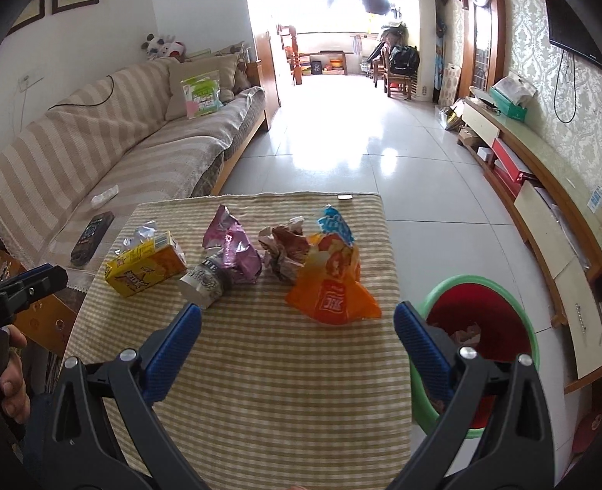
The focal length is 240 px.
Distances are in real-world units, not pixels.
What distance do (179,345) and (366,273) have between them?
0.26 meters

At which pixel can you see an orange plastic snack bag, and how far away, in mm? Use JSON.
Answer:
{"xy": [333, 292], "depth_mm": 260}

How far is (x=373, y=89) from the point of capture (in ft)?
8.47

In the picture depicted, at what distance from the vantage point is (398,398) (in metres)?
0.20

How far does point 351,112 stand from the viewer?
1.94m

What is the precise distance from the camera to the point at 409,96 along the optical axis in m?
2.22

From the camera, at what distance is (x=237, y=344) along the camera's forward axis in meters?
0.26

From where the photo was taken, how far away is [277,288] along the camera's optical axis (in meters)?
0.31

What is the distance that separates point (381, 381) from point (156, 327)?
0.979ft

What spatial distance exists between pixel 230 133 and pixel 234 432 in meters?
1.14

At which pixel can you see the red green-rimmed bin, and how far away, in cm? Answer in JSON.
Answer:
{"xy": [489, 327], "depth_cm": 31.0}

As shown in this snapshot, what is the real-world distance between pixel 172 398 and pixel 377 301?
28.3cm

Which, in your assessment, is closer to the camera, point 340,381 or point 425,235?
point 340,381

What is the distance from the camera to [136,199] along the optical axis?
1.994 feet

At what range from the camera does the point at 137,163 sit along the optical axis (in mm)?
813

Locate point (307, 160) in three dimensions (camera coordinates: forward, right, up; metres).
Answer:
(1.381, 0.039, 0.515)

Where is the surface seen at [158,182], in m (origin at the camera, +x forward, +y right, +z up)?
(0.657, -0.470, 0.203)

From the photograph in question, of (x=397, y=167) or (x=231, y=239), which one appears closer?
(x=231, y=239)

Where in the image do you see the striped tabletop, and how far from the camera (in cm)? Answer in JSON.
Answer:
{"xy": [261, 381], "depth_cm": 22.9}
